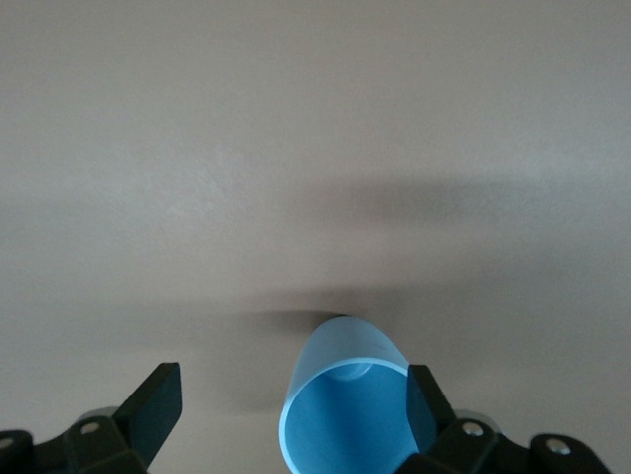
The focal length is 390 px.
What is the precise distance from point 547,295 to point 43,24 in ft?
1.265

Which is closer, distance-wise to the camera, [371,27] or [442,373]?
[371,27]

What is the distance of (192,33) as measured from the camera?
25.1 centimetres

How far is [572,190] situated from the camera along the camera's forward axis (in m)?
0.264

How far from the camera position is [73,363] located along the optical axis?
27.1 centimetres

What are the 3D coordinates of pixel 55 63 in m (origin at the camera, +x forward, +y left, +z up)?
(0.252, 0.170, 0.114)

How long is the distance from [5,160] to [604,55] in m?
0.407

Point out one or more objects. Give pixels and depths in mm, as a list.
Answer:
- blue cup [340, 415]: 234 mm

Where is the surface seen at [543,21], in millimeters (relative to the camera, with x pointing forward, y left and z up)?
(253, -150, 143)

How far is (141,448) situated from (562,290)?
278 mm

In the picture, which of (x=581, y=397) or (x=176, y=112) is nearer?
(x=176, y=112)

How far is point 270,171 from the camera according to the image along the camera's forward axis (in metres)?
0.261

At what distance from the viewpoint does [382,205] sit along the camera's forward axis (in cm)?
26.4

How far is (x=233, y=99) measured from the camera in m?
0.256

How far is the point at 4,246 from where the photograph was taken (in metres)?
0.263

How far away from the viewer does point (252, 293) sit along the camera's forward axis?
26.8 centimetres

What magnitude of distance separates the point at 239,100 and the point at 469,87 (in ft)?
0.503
